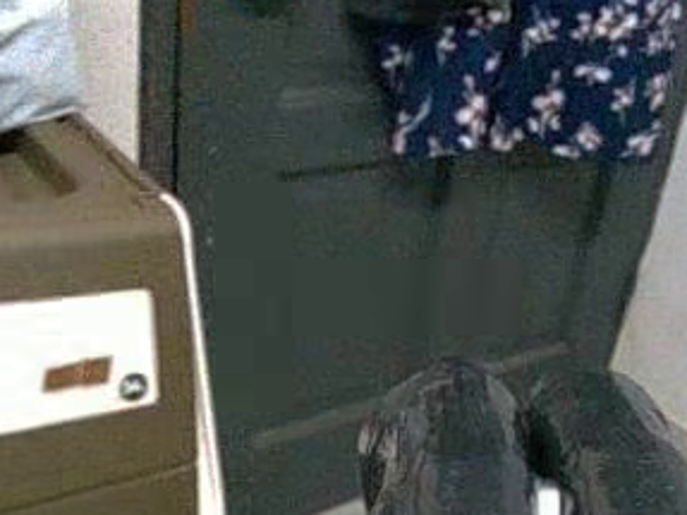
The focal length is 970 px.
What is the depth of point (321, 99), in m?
1.019
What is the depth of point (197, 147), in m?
0.947
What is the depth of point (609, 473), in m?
0.074
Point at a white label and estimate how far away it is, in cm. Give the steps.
Location: (5, 367)
Edges: (14, 303), (32, 429)
Apparent span = sqrt((32 - 14)^2 + (429 - 303)^2) = 127 px
Physical span ≈ 5.2 cm
Distance from the camera = focal length * physical span / apparent span = 970 * 5.2 / 127 = 39.7 cm
